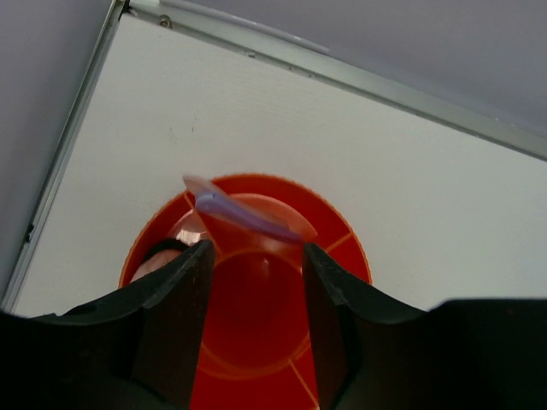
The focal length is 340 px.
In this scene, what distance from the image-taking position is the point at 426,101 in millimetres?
328

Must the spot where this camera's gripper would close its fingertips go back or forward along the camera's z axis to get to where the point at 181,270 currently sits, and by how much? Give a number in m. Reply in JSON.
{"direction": "back", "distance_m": 0.044}

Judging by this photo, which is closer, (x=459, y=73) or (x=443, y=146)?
(x=459, y=73)

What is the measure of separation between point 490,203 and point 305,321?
252 millimetres

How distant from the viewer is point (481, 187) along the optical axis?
12.66 inches

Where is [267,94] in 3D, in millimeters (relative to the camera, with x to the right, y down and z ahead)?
(-3, -104, 300)

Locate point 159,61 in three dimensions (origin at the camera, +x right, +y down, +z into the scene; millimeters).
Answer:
(-96, -129, 289)

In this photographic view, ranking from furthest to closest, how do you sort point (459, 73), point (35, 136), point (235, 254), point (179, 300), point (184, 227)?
point (459, 73) → point (35, 136) → point (184, 227) → point (235, 254) → point (179, 300)

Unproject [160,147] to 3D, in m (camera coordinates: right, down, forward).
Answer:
(-0.093, -0.053, 0.283)

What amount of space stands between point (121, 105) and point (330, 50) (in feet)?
0.651

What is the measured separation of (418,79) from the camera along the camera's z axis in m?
0.323

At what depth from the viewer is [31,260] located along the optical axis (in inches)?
10.41

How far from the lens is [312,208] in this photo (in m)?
0.207

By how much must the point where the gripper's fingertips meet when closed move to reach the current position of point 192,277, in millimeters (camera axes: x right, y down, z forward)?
(-21, 6, -36)

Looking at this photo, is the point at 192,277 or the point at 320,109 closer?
the point at 192,277

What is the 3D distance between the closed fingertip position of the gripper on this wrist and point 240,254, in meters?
0.027

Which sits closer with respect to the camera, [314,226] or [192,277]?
[192,277]

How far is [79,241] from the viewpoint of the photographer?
0.269 metres

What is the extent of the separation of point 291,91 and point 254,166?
7.7cm

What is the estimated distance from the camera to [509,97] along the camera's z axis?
1.017ft

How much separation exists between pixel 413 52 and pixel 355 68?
5.4 centimetres

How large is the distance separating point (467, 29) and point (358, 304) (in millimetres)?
265

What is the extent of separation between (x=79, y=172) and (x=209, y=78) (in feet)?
0.445

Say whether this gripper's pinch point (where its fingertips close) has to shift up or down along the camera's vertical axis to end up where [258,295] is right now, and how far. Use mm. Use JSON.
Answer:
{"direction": "down", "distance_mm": 29}

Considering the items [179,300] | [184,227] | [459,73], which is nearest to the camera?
[179,300]

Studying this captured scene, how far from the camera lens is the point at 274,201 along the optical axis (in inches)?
8.34

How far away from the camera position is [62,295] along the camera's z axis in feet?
0.869
